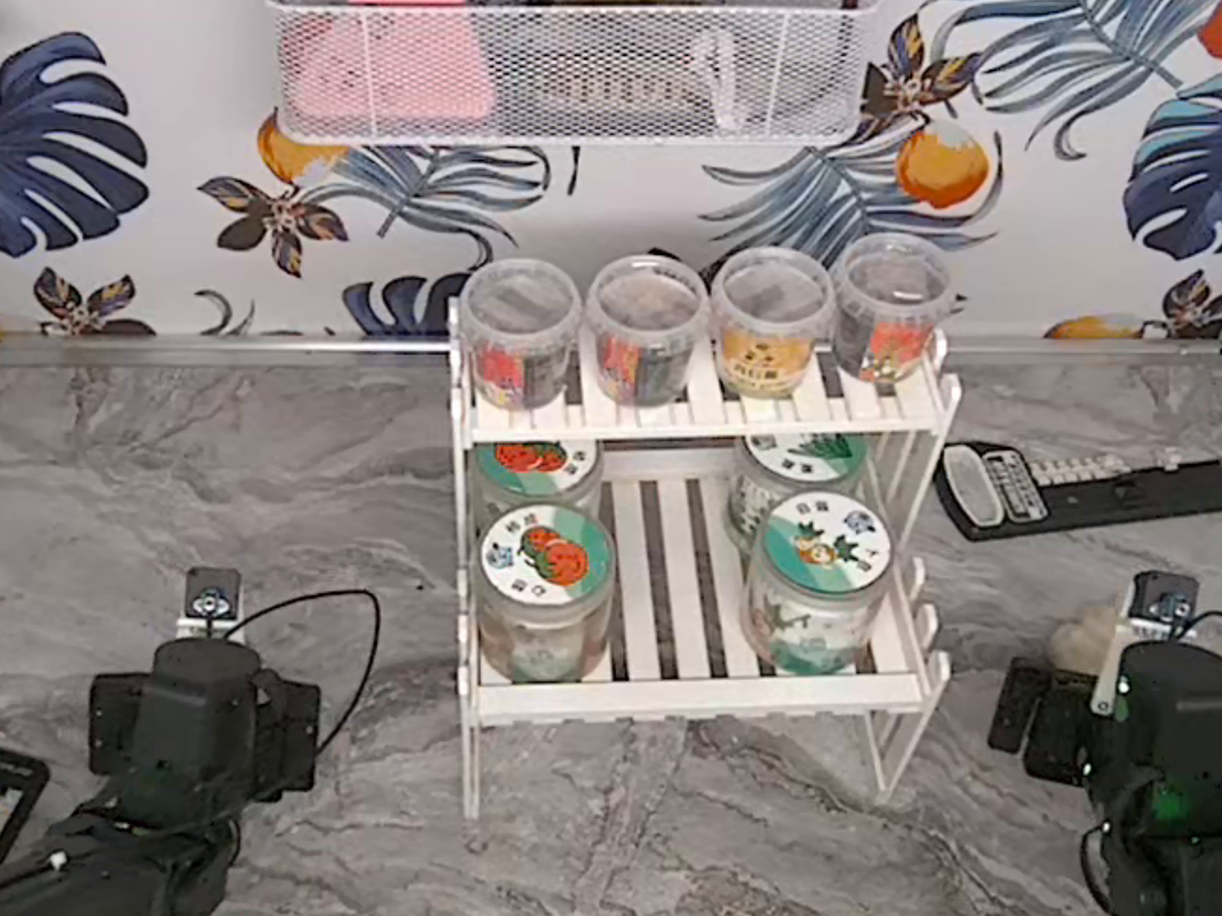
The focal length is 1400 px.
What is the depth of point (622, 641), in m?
0.90
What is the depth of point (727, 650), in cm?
89.3
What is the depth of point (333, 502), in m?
1.13
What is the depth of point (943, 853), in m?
0.95
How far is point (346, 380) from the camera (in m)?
1.23
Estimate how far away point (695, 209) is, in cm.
116.9
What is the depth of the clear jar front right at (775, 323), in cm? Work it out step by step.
Opposite edges: (775, 246), (775, 400)
Physical size ≈ 9.0 cm
Size in the image = 400 - 246 = 154 px
Distance = focal length × physical size / size in the image = 1400 × 9.0 / 154 = 81.8 cm
